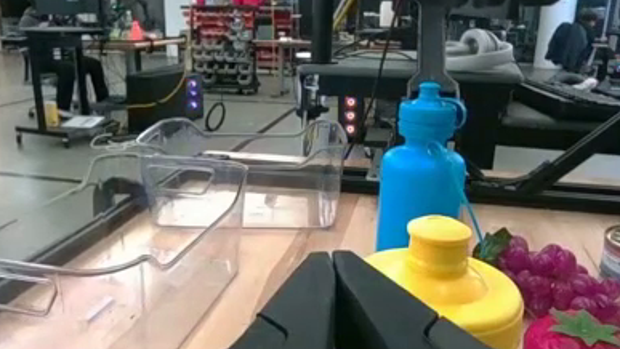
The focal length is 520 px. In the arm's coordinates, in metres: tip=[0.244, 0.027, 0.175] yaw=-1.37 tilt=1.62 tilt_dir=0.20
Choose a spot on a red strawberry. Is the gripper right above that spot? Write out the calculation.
Red strawberry: pixel (574, 348)
Spot straight below the gripper: below the picture
Gap right in the picture ≈ 0.166 m
Gap up in the picture ≈ 0.171 m
Picture right, in the arm's axes = (cos(yaw), sin(yaw)) = (cos(-1.37), sin(-1.37)) = (0.199, -0.980)
Picture up, in the arm's axes = (-sin(yaw), cos(yaw)) = (0.980, 0.199)
Move = gap right · picture right + gap up · picture up = 0.166 · (0.199, -0.980) + 0.171 · (0.980, 0.199) = (0.201, -0.129) m
Target = tip + move = (0.244, 0.027) + (0.201, -0.129) = (0.445, -0.102) m
Length of the move = √(0.201² + (-0.129)²) = 0.239 m
Lined up (within 0.02 m)? 0.239 ≥ 0.02, so no
